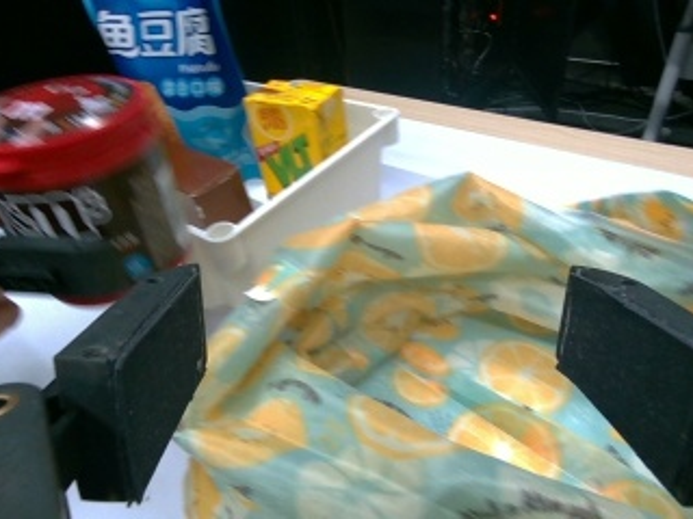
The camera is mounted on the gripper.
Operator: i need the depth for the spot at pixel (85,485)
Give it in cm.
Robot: 6.6 cm
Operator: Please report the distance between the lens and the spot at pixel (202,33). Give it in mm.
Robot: 376 mm
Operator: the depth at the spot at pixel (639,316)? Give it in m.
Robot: 0.075 m
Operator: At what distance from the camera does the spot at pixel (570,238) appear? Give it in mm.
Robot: 235 mm
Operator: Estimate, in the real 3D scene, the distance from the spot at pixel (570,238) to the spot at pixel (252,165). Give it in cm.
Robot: 31.2 cm
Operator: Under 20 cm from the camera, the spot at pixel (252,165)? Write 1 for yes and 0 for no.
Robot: 0
